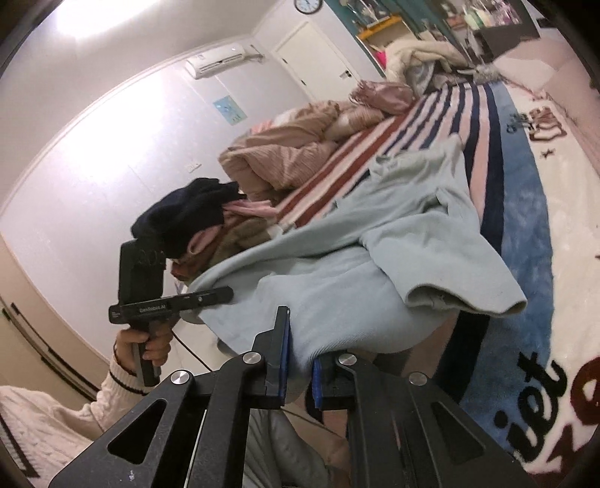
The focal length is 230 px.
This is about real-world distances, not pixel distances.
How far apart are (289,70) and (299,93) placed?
476 mm

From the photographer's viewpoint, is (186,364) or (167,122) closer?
(186,364)

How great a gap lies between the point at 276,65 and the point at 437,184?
3.903m

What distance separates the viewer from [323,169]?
84.4 cm

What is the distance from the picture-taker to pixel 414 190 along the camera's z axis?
321 mm

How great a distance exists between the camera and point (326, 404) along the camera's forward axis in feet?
0.224

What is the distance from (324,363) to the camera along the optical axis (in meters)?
0.084

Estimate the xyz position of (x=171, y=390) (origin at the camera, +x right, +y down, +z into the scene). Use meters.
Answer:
(-0.042, 0.047, 0.061)

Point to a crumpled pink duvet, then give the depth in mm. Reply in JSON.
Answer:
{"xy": [292, 157], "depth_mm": 806}

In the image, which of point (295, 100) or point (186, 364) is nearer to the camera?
point (186, 364)

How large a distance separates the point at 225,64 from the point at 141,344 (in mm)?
3465

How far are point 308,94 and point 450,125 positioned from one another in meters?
3.452

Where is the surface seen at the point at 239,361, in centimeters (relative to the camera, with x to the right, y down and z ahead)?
(-2.1, 4.1, 8.1)

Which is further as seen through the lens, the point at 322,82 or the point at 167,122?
the point at 322,82

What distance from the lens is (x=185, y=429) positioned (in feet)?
0.170

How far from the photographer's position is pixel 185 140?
7.137 feet

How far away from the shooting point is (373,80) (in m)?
2.303

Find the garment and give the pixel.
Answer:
(356, 262)

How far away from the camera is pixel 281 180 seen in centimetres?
79.6
